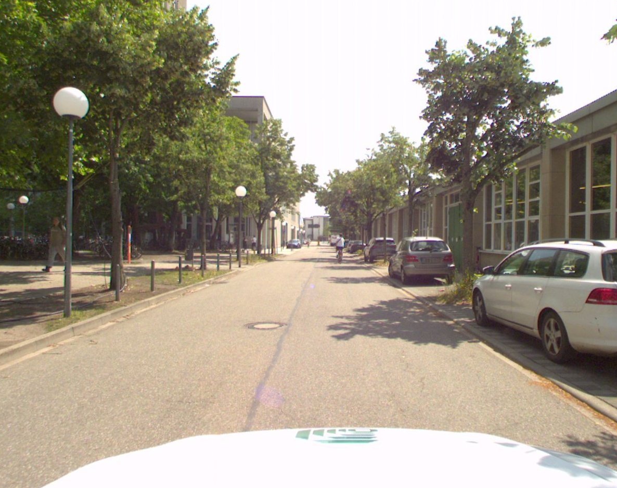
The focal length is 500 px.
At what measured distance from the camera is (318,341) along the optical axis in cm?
738

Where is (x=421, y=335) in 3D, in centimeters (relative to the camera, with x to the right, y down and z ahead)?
(180, 140, 785)

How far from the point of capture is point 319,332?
8.10 metres

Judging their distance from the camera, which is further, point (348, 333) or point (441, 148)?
point (441, 148)

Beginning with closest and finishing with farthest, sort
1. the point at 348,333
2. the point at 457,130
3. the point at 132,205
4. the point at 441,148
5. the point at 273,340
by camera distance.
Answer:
the point at 273,340
the point at 348,333
the point at 457,130
the point at 441,148
the point at 132,205

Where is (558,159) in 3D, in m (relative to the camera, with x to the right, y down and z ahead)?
(7.33, -2.43, 14.28)

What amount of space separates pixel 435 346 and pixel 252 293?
7480 mm

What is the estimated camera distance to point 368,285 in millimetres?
16617

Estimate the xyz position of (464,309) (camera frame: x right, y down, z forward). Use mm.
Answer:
(3366, 1363, 10602)

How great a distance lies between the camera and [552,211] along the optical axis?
47.0 feet

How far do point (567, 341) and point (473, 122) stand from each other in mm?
7640

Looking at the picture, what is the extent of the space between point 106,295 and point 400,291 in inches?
313

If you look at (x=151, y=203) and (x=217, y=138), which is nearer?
(x=217, y=138)

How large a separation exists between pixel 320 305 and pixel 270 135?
2953cm

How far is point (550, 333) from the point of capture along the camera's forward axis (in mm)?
6070

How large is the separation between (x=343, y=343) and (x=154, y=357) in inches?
101

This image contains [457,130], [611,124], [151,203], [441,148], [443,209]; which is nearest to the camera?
[611,124]

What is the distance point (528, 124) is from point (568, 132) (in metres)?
1.58

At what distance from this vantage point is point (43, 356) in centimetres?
658

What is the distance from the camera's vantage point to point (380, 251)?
105 ft

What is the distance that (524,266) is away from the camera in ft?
23.0

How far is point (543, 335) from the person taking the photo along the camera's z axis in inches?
249

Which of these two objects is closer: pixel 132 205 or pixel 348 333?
pixel 348 333
